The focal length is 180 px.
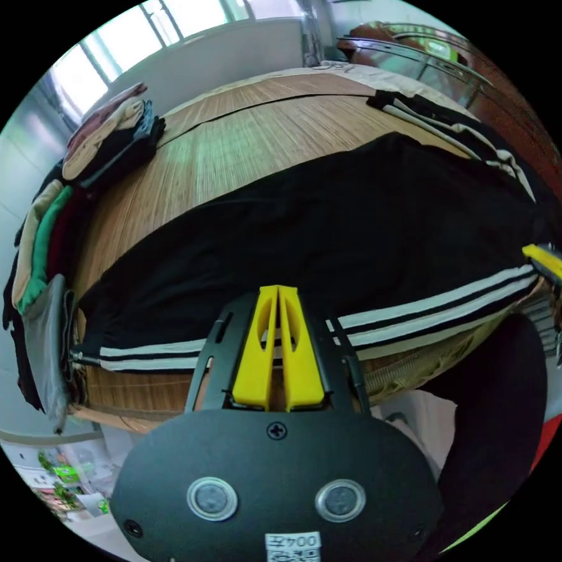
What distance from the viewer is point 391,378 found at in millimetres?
142

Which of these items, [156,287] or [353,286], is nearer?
[353,286]

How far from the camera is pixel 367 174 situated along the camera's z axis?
20.6 centimetres

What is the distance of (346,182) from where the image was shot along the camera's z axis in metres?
0.208

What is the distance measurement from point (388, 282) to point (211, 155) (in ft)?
1.452

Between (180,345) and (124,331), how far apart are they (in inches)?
5.12

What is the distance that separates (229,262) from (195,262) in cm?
5.0

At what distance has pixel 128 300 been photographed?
22.1cm

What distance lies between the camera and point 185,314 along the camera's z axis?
19.6 centimetres

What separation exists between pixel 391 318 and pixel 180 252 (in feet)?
0.878

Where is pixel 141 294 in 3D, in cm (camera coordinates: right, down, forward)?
(-21.0, 1.7, 21.7)

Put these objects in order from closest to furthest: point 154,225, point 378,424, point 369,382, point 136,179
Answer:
point 378,424 → point 369,382 → point 154,225 → point 136,179

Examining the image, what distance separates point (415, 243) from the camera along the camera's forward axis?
0.169m

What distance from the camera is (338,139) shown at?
293mm

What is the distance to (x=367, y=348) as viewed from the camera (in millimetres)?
144

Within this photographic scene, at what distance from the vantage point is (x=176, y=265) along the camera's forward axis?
0.218m

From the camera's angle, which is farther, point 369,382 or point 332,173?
point 332,173

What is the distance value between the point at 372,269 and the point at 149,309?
28.7cm

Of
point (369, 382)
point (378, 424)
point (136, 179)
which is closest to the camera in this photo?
point (378, 424)

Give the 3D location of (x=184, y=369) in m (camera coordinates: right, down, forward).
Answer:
(-0.108, 0.097, 0.165)

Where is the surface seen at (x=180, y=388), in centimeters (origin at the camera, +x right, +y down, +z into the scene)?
(-12.4, 13.1, 17.4)

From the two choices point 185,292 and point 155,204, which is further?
point 155,204

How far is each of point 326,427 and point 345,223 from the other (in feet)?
0.647
